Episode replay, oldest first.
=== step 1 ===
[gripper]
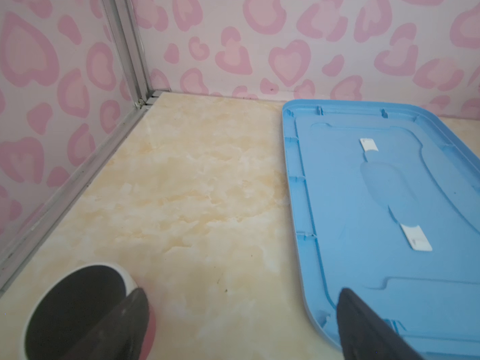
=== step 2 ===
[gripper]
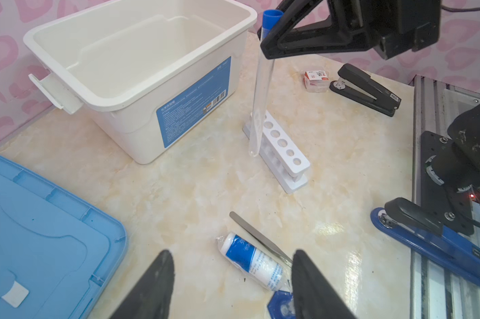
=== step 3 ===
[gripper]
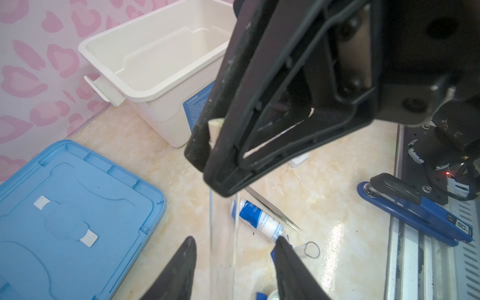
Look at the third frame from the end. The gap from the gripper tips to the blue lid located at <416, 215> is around 0.243 m.
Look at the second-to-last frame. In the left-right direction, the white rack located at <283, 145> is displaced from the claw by 0.097 m to the right.
